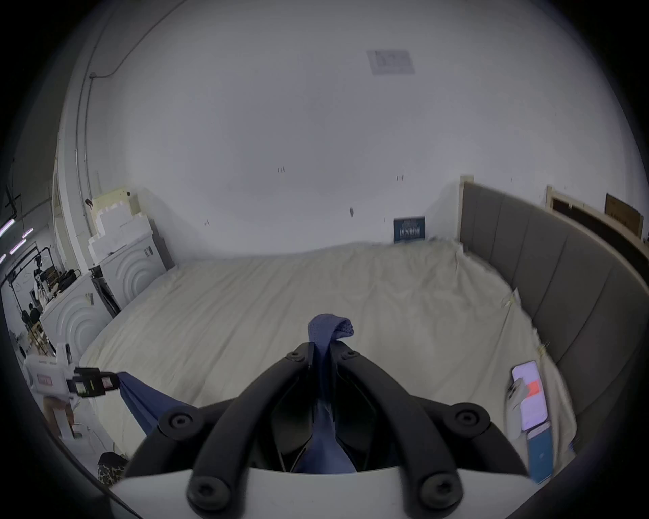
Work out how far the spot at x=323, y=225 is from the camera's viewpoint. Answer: Estimated at 105.9 cm.
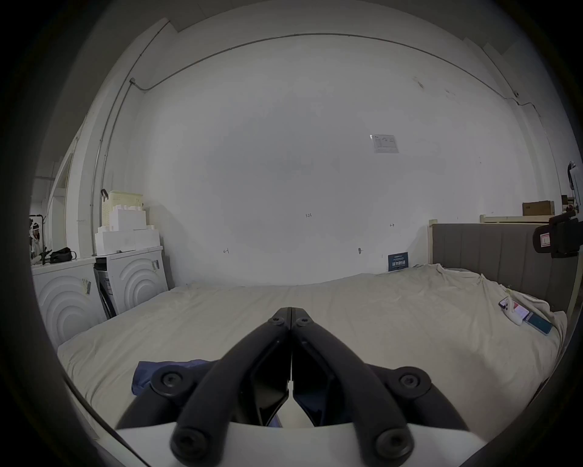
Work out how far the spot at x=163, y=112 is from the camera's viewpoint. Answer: Estimated at 129.0 cm.
